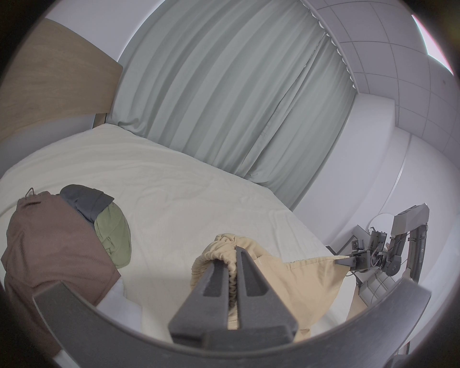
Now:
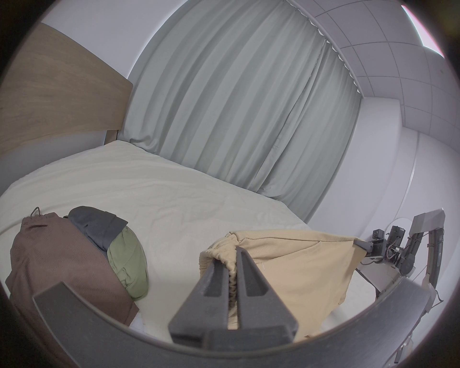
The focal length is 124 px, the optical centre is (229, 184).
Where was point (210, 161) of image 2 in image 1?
[197, 146]
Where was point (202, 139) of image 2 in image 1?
[190, 123]
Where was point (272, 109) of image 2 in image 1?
[262, 96]
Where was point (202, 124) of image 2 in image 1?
[191, 108]
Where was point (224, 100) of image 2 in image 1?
[214, 85]
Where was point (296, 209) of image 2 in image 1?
[282, 197]
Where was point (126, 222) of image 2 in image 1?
[112, 198]
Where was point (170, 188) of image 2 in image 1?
[157, 169]
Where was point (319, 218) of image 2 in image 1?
[304, 206]
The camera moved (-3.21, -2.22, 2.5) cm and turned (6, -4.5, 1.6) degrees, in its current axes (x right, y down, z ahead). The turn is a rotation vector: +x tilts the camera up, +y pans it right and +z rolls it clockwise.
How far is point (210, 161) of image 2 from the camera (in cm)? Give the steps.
Same point in image 1: (197, 146)
Lens distortion: small
With the camera's turn undone = (197, 146) rotated by (-6, 4.5, -1.6) degrees = (207, 161)
Parallax in x = 207 - 210 = -3 px, too small to triangulate
Depth by eye ~ 114.8 cm
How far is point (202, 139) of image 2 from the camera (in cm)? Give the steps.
Same point in image 1: (190, 123)
Lens distortion: too large to triangulate
Depth by eye ~ 105.3 cm
